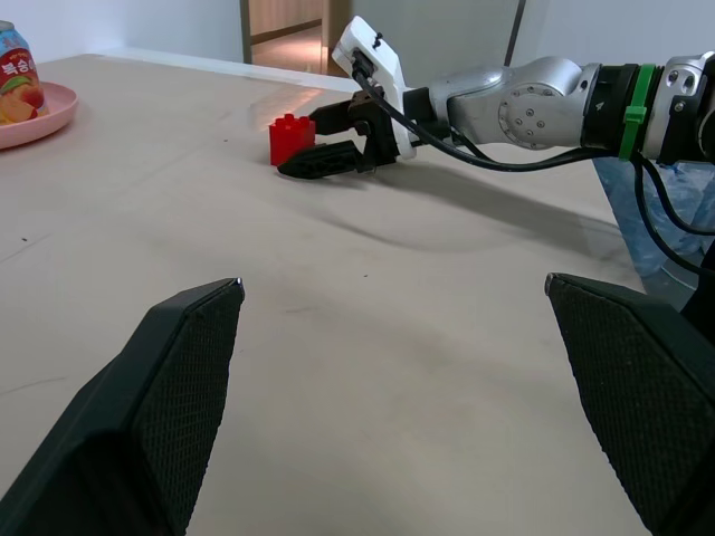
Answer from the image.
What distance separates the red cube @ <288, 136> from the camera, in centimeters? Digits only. 38.0
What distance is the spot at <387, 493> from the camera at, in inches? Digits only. 6.4
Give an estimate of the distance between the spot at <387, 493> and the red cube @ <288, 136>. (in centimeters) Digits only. 30.1
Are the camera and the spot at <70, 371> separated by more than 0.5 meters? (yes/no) No.
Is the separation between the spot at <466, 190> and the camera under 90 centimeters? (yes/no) Yes.
